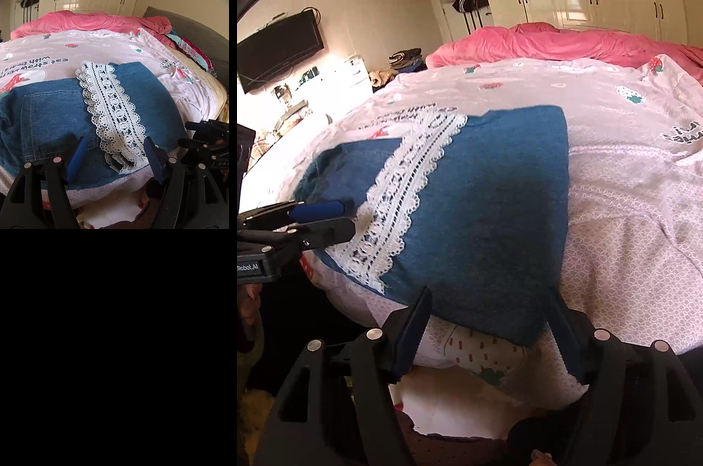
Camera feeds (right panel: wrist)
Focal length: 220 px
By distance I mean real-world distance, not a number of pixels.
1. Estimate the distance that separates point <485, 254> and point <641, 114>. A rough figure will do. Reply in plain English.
Straight line: 330 mm.
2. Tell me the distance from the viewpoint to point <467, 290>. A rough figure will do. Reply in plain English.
About 132 mm from the camera.
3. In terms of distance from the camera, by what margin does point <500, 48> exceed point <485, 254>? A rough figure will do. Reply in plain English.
Just about 479 mm.
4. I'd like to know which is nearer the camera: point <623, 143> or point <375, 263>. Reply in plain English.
point <375, 263>
